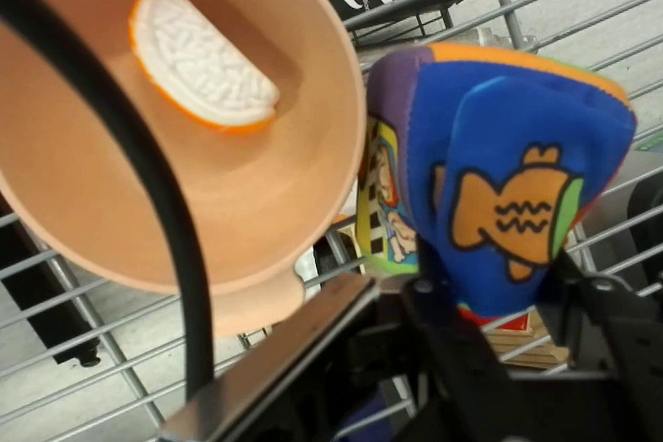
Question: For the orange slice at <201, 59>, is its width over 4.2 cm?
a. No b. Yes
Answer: a

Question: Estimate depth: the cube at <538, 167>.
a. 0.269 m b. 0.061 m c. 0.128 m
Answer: c

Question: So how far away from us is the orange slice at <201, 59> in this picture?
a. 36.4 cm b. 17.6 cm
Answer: b

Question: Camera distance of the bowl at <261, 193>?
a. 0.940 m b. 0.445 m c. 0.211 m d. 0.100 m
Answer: c

